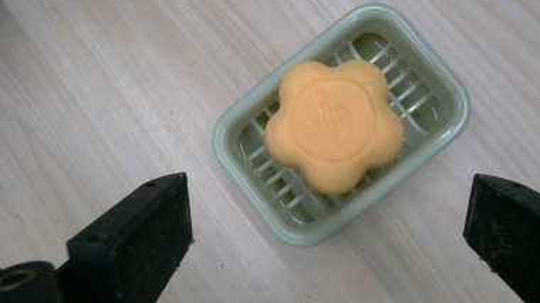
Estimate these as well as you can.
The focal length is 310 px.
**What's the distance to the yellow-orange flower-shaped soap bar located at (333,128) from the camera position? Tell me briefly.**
The yellow-orange flower-shaped soap bar located at (333,128) appears at a camera distance of 0.136 m.

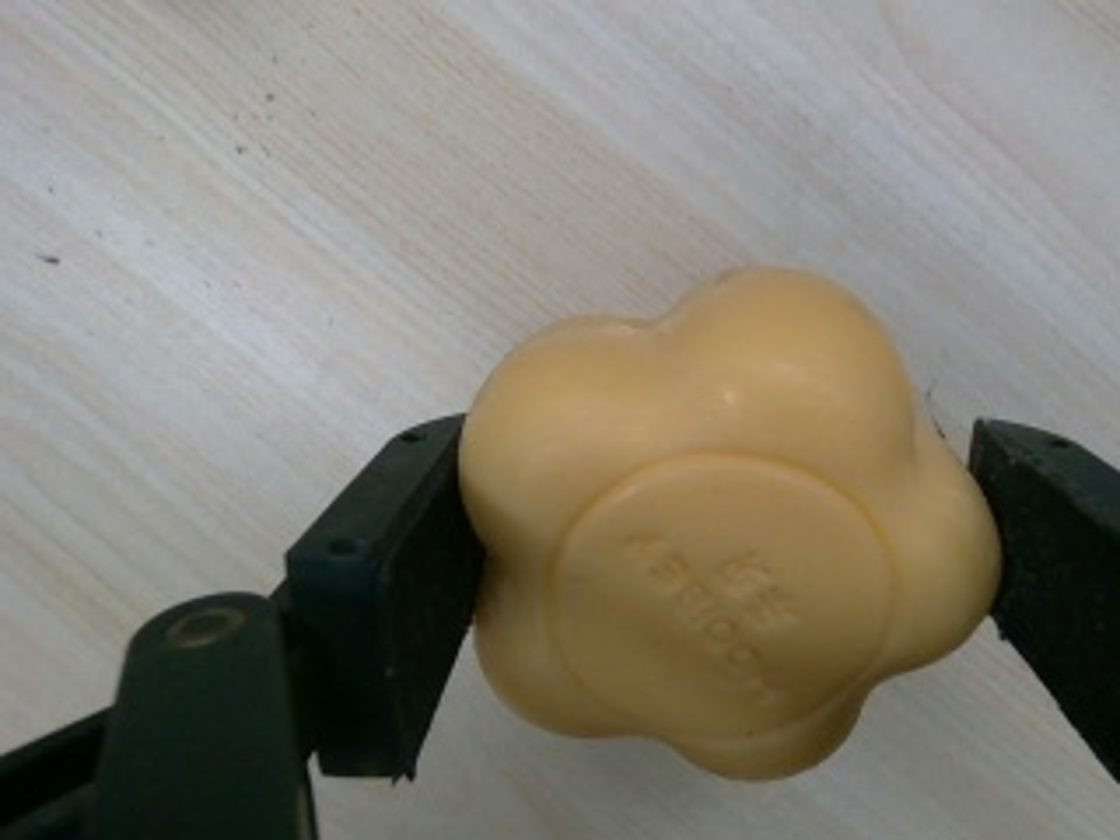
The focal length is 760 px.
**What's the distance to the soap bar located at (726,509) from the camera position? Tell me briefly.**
The soap bar located at (726,509) appears at a camera distance of 0.073 m.

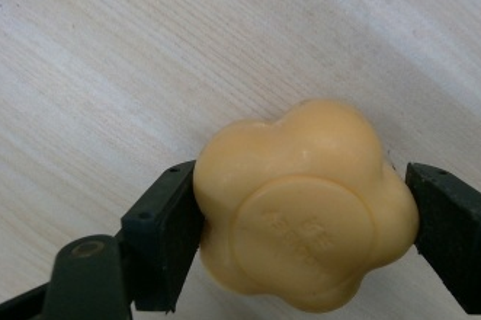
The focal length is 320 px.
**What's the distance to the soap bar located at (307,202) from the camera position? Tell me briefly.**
The soap bar located at (307,202) appears at a camera distance of 0.073 m.

